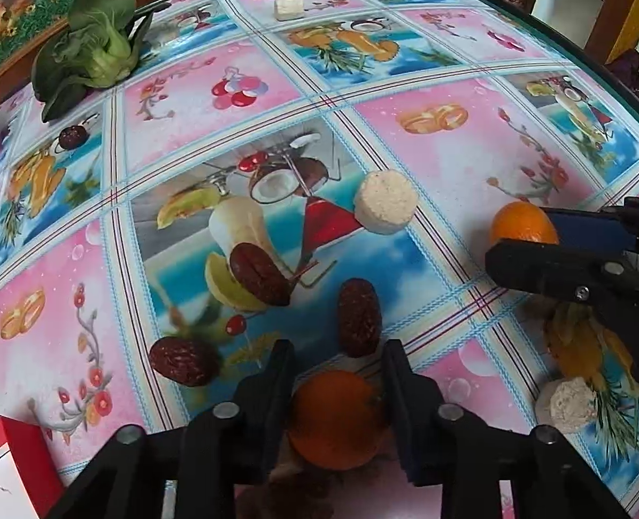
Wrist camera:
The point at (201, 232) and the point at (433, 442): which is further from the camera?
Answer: point at (201, 232)
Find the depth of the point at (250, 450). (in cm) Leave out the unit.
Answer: 6.9
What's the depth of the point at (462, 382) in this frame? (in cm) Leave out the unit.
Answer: 11.8
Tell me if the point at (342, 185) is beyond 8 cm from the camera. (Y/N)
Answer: Y.
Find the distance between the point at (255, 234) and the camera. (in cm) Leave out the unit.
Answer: 15.4
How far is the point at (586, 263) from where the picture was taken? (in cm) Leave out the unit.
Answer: 7.9
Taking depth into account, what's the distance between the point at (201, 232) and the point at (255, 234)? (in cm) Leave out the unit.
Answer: 2.9
